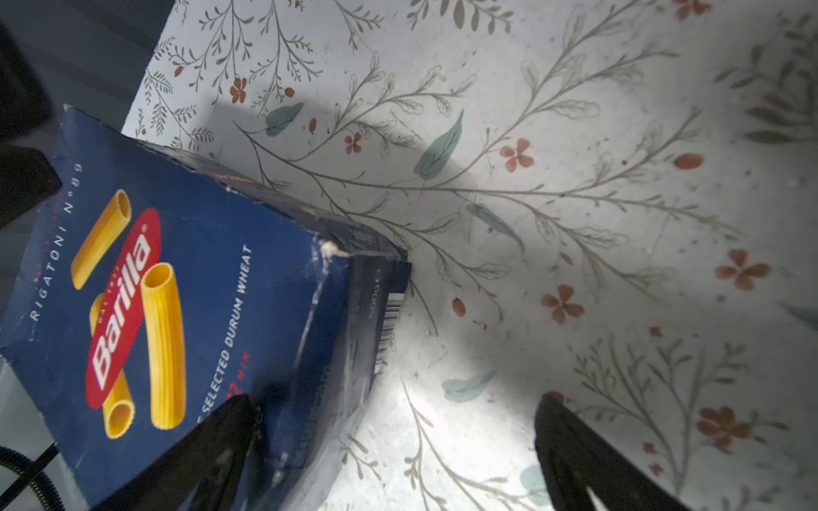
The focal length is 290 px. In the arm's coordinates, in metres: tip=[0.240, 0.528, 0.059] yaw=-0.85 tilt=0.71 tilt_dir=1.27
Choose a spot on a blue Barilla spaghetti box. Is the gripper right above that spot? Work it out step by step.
Blue Barilla spaghetti box: pixel (197, 290)
Spot straight below the gripper: (431, 373)
Gap right in the picture ~ -0.067 m
Gap up in the picture ~ 0.037 m
Picture right, in the arm's axes = (cos(yaw), sin(yaw)) = (cos(-0.85), sin(-0.85)) = (0.660, -0.751)
Picture up, in the arm's axes = (-sin(yaw), cos(yaw)) = (0.751, 0.660)
Move = gap right * picture right + gap up * picture up = -0.067 * (0.660, -0.751) + 0.037 * (0.751, 0.660) = (-0.016, 0.075) m
Target = tip + move = (0.240, 0.528) + (-0.016, 0.075) = (0.224, 0.603) m
Length of the move = sqrt((-0.016)**2 + 0.075**2) = 0.077 m
Lined up (within 0.02 m)? 0.077 >= 0.02, so no
